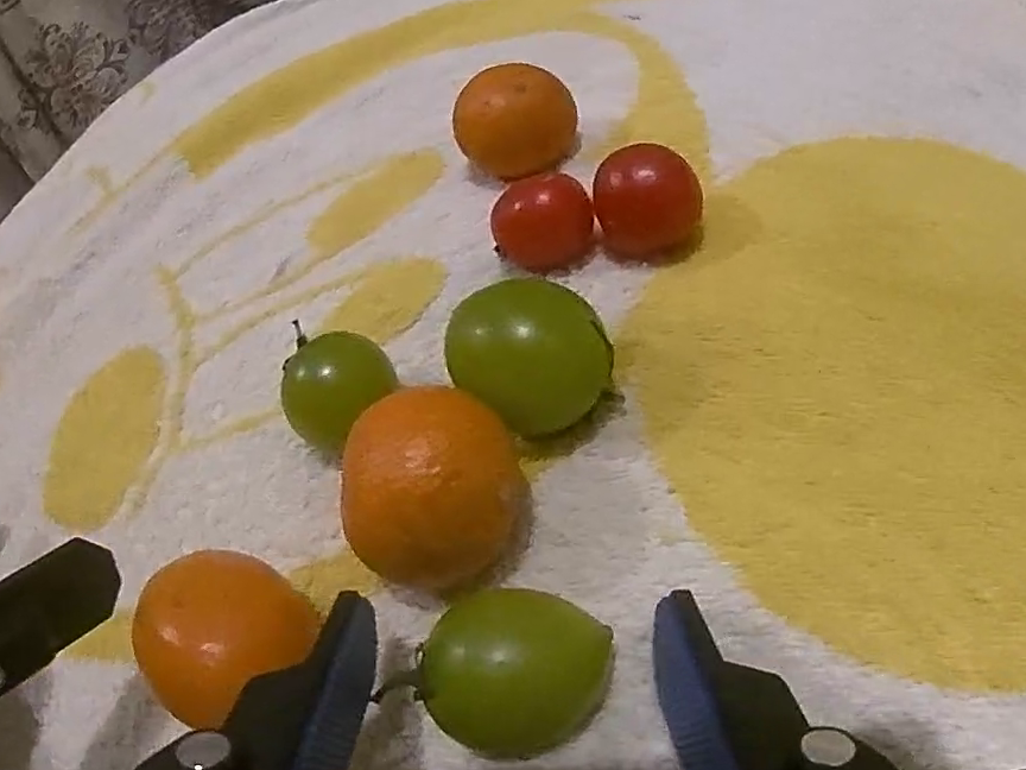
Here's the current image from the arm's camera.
Project the centers of the green tomato @ (513, 670) and the small orange fruit @ (216, 617) onto the image's horizontal axis. Which end of the resulting interval, right or left, comes from the small orange fruit @ (216, 617)?
(A) left
(B) right
(A)
Once the image is turned upside down by a half-turn rotation, is the small orange fruit @ (216, 617) on the right or left of the green tomato @ (513, 670)?
(A) left
(B) right
(B)
